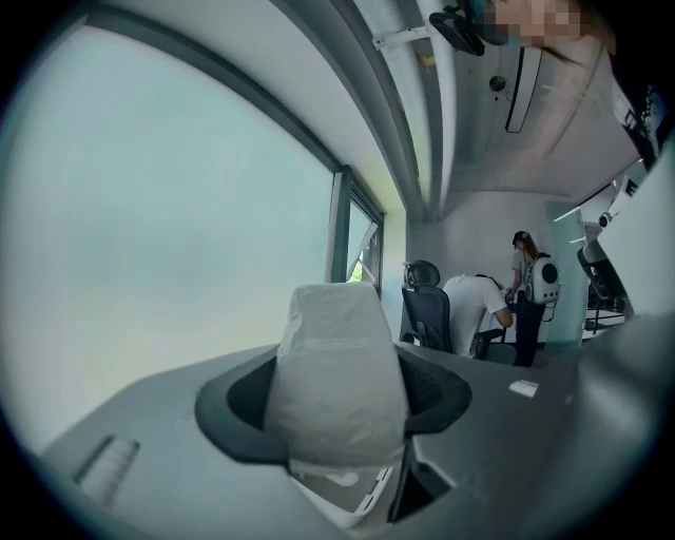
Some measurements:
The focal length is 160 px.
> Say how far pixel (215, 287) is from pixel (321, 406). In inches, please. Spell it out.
twenty-two inches
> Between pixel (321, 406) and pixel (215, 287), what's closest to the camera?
pixel (321, 406)
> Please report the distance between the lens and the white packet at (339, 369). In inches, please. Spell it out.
three inches
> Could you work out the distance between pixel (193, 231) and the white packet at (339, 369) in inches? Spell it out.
twenty-two inches
